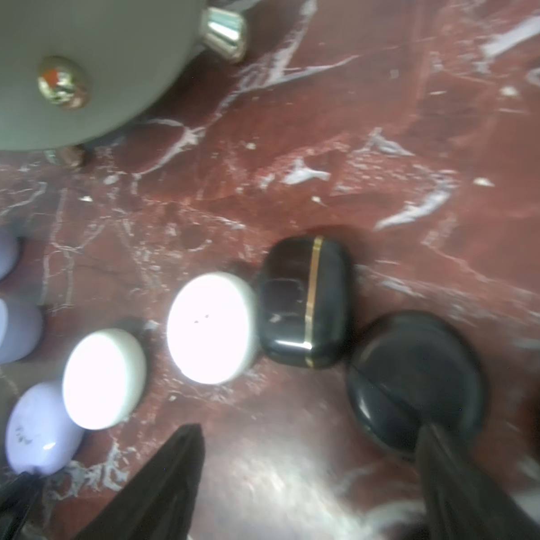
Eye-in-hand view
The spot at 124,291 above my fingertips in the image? Yes.
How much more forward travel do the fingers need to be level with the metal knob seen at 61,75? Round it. Roughly 0.11 metres.
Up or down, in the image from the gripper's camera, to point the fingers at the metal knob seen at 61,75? The answer is up.
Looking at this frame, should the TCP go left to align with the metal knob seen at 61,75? Yes.
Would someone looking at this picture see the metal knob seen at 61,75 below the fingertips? No.
